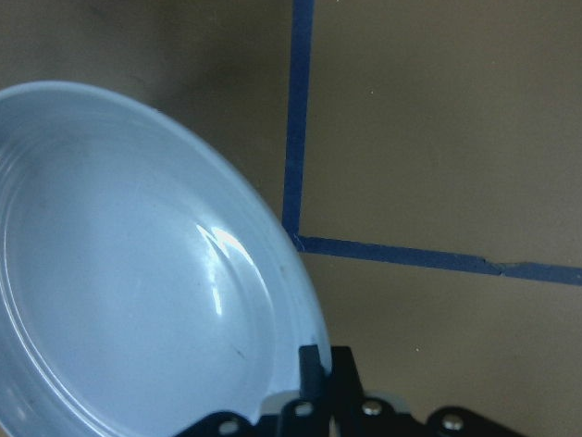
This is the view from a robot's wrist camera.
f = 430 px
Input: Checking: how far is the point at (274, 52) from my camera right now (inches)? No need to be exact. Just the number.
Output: 8
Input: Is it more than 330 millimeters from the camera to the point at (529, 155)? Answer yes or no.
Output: no
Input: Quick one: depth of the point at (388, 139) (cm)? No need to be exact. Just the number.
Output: 22
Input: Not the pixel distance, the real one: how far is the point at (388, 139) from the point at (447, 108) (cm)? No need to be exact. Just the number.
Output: 3
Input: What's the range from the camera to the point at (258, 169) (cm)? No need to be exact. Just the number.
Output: 23
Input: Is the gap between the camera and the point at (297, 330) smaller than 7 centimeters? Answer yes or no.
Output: no
